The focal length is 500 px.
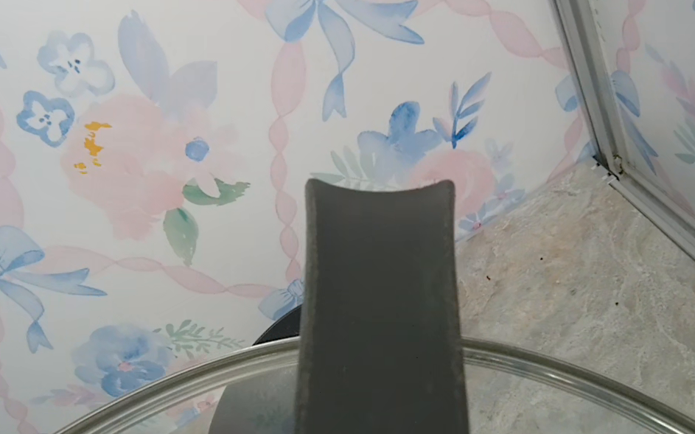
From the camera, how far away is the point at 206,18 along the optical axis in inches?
23.77

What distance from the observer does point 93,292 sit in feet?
2.462

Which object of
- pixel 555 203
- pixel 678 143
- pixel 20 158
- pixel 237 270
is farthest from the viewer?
pixel 237 270

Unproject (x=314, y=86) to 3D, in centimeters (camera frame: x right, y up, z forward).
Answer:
(-4.0, 15.2, 65.5)

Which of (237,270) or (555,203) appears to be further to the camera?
(237,270)

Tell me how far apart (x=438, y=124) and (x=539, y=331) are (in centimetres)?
29.9

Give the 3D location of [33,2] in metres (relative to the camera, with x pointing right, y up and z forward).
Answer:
(-0.328, 0.207, 0.576)

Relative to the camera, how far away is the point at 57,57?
0.603 m

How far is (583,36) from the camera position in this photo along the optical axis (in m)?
0.639

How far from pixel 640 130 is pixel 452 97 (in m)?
0.253

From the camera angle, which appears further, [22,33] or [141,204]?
[141,204]

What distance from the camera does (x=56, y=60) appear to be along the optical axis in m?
0.604

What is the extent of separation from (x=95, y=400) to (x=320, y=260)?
35.16 inches

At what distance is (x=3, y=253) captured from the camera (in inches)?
27.68

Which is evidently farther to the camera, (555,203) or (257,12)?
(555,203)

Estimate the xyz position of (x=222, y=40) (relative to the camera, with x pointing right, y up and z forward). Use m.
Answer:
(-0.143, 0.190, 0.617)

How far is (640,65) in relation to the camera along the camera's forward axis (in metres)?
0.563

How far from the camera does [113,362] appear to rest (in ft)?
2.670

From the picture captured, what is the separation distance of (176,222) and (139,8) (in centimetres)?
25.6

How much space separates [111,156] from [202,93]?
0.140 metres

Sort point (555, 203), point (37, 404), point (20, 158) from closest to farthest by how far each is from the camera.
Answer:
1. point (20, 158)
2. point (555, 203)
3. point (37, 404)

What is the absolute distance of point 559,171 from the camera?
2.501 ft

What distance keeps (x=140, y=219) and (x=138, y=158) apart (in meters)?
0.085
